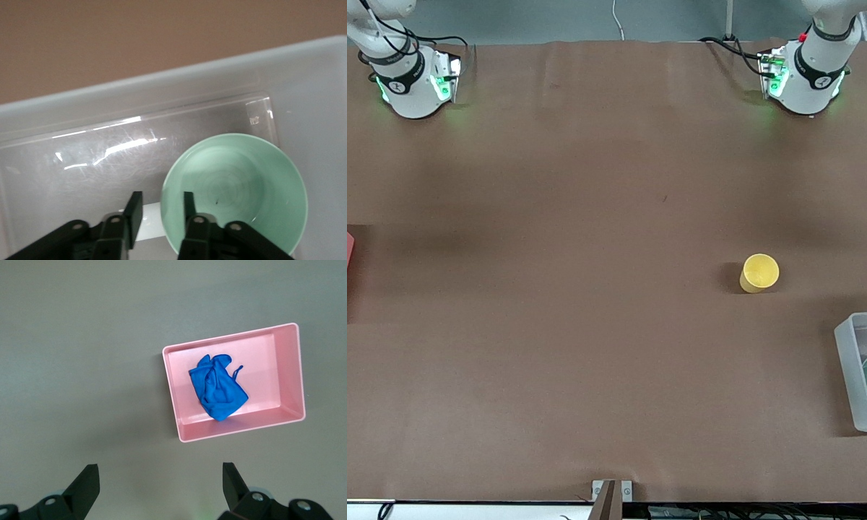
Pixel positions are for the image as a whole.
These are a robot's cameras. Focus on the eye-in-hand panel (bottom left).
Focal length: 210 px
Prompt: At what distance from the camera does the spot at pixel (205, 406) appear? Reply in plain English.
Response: Maybe 59.4 centimetres.

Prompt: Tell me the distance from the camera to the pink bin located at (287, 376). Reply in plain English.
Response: That's 55.7 centimetres.

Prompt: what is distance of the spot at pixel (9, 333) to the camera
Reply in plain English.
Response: Its depth is about 56.6 centimetres.

